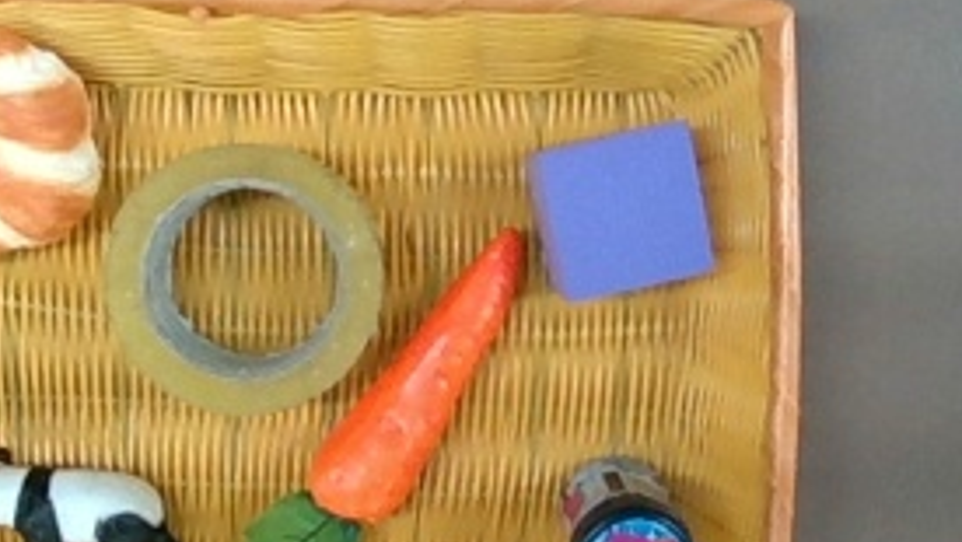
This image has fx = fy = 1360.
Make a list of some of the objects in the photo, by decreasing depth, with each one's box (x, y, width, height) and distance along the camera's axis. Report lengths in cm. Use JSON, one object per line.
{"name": "tape roll", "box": [105, 143, 280, 273], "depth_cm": 54.8}
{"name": "blue block", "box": [528, 122, 186, 179], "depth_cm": 53.1}

